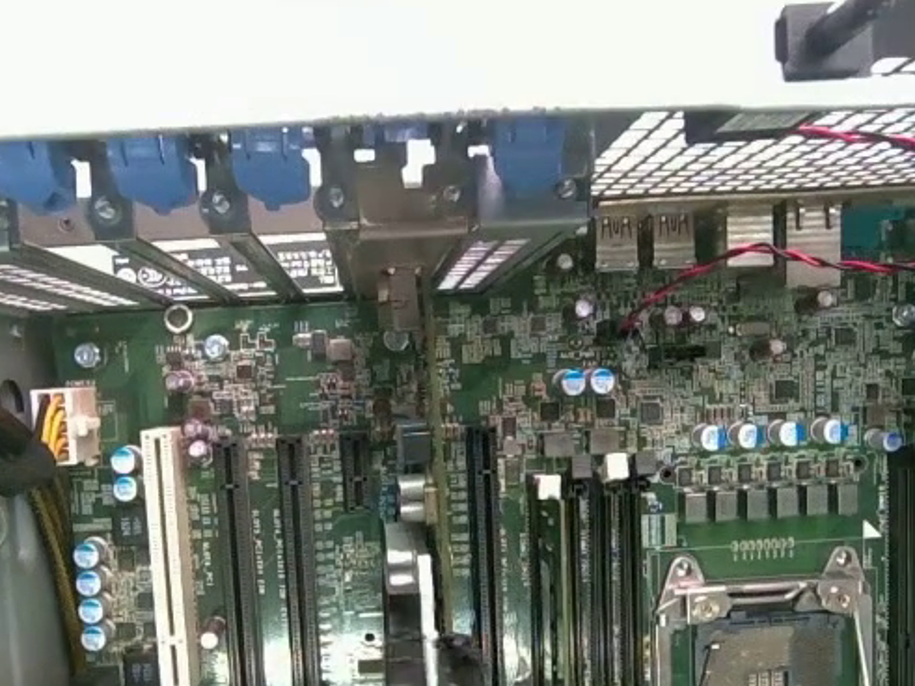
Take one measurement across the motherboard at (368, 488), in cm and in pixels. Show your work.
Real span: about 27.5 cm
Edges: (70, 471), (889, 519)
Span in the image = sqrt((889 - 70)^2 + (519 - 471)^2) = 820 px
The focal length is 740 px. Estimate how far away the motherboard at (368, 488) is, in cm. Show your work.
Distance from the camera = focal length * real span / span in the image = 740 * 27.5 / 820 = 24.8 cm
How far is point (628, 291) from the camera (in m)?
0.239
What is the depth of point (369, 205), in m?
0.130
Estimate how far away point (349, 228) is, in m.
0.132
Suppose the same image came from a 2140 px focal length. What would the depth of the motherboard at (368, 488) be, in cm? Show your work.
Distance from the camera = focal length * real span / span in the image = 2140 * 27.5 / 820 = 71.8 cm
